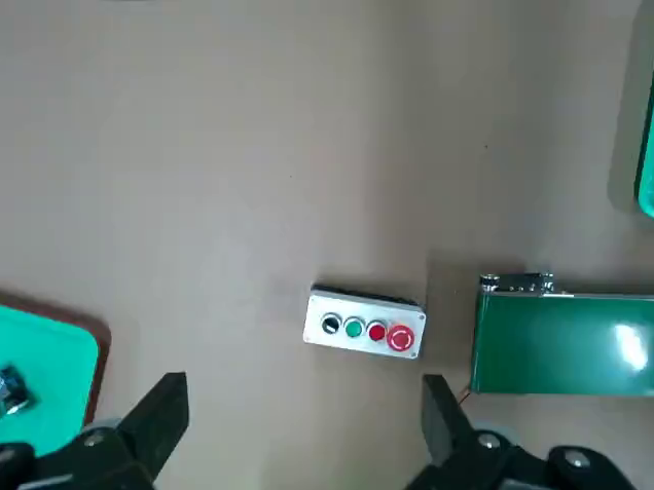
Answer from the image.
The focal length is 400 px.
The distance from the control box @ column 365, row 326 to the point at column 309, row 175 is 240mm.
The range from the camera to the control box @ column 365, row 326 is 566mm.
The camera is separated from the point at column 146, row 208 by 611mm.
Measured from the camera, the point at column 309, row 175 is 607mm away.
